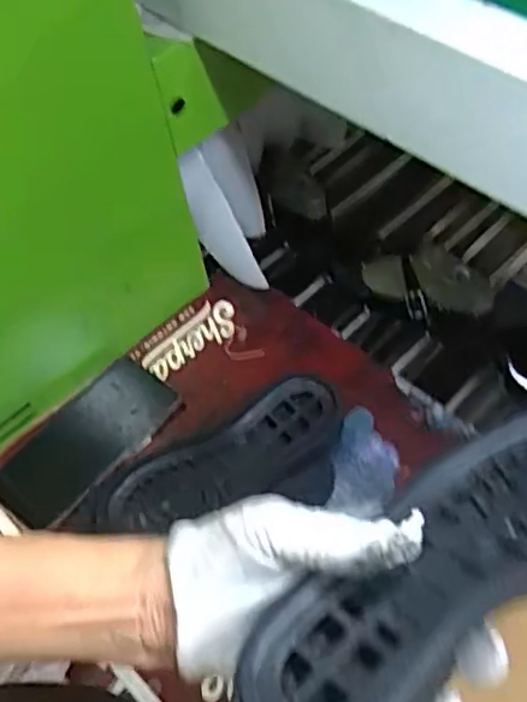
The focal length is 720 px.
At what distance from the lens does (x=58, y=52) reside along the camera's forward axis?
53.3 centimetres

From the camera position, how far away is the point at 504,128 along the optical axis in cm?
36.8

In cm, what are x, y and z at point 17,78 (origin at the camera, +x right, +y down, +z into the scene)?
(-18.8, -20.9, 56.4)

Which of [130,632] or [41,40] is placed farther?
[41,40]

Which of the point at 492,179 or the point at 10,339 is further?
the point at 10,339

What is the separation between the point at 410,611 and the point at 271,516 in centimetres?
6.5

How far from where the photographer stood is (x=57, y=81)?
558 millimetres

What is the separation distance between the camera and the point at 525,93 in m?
0.340

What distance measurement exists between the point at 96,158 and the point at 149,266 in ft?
0.383

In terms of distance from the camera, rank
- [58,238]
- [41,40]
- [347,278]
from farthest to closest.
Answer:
1. [347,278]
2. [58,238]
3. [41,40]

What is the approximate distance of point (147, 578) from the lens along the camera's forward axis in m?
0.319

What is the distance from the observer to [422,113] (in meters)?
0.409

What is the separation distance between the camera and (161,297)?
0.710m

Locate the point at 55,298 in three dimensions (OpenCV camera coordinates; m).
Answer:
(-0.200, -0.051, 0.708)

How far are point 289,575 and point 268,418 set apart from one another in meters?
0.293

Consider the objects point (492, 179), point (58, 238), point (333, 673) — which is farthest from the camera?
point (58, 238)

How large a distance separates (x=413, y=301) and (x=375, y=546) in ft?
1.479

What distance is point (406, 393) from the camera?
0.640 m

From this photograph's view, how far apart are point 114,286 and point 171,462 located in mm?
203

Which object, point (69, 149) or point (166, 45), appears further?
point (69, 149)

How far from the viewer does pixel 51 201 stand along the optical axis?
2.140 ft

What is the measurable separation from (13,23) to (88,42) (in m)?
0.055

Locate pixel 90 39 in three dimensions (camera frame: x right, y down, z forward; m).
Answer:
(-0.122, -0.221, 0.519)
